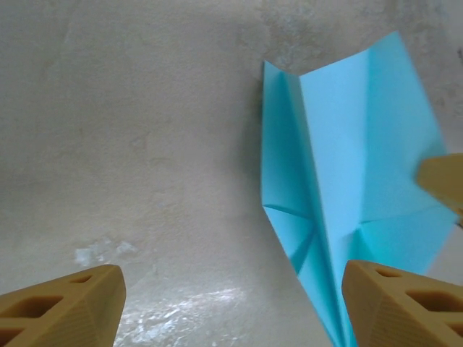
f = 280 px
Prompt: how far is the light-blue paper plane off the gripper centerline, left or right? Use centimetres. Format: JSON Positive means right.
Response: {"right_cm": 7.1}

Prompt: Along the gripper's pointing direction, how far is the fingertip plane from the light-blue paper plane? Use centimetres. Format: JSON
Response: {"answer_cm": 9.2}

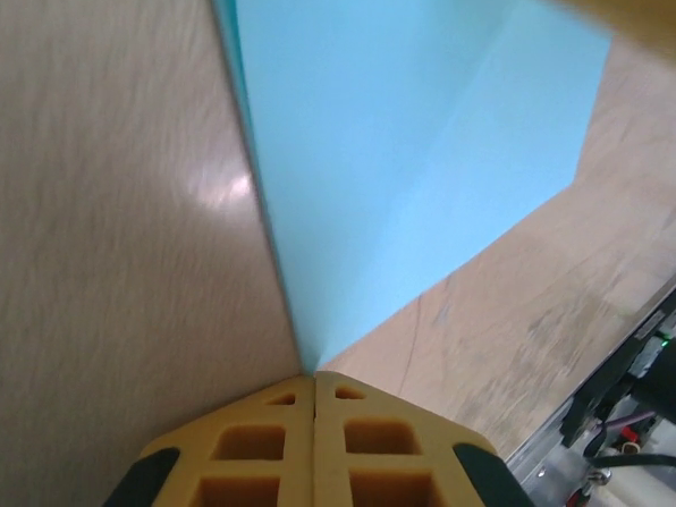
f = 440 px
Prompt: how far is the blue paper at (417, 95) off the gripper centerline, left or right? Use centimetres. Format: JSON Count right as positive.
Response: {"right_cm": 1.8}

Prompt: Along the gripper's pointing direction, how far is the fingertip plane from the blue paper? Use centimetres. Format: JSON
Response: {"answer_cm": 0.8}

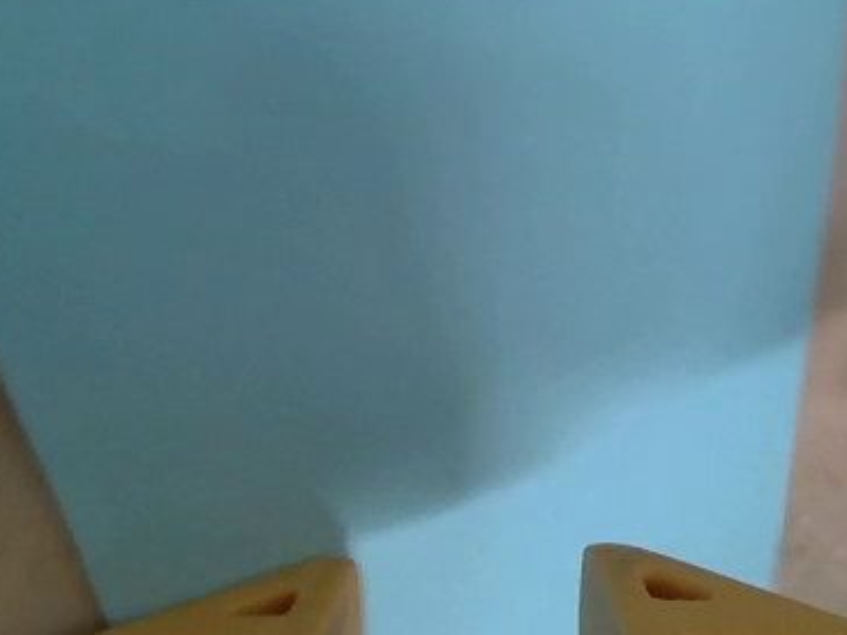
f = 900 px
Prompt: how far is the blue paper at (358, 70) off the gripper centerline, left or right? Use centimetres. Format: JSON Count right as positive.
Response: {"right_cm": -0.8}

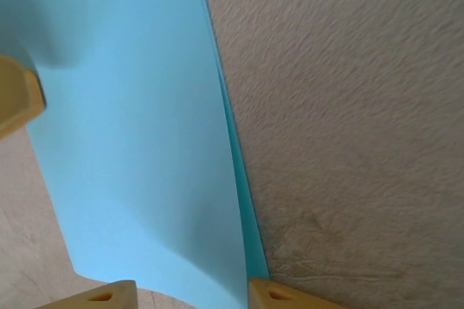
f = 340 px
Prompt: how far is the blue paper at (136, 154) off the gripper centerline, left or right? Use centimetres. Format: JSON Use signs: + is right.
Response: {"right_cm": -1.7}

